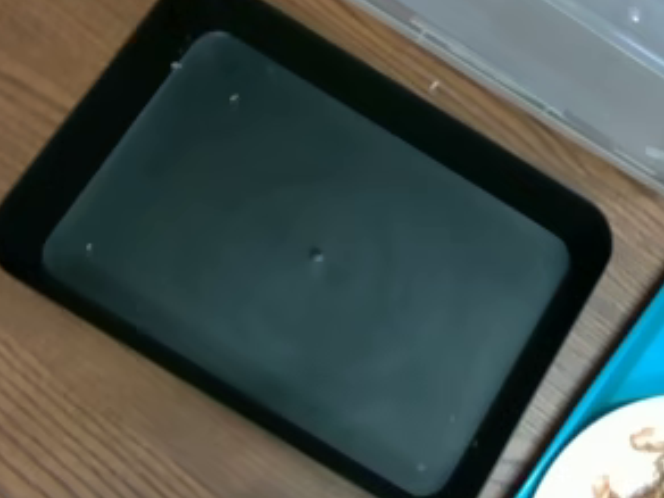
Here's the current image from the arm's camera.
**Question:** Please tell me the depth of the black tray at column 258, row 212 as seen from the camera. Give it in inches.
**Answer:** approximately 15.7 inches

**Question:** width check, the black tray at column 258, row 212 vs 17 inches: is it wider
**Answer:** no

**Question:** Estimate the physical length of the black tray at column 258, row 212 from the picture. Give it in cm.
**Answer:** approximately 27.5 centimetres

